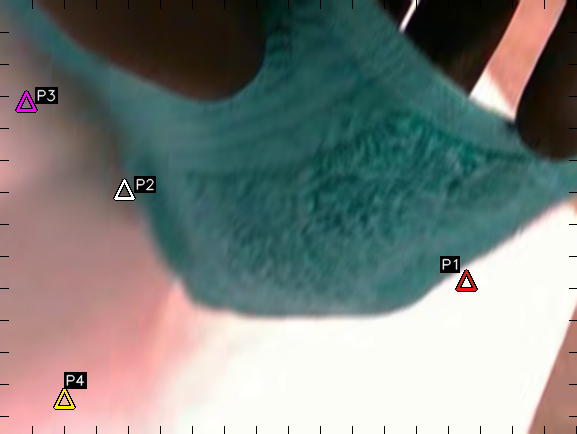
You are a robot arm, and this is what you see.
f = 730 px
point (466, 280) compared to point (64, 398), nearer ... Point (64, 398).
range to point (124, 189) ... 0.378 meters.
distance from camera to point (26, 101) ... 0.358 meters.
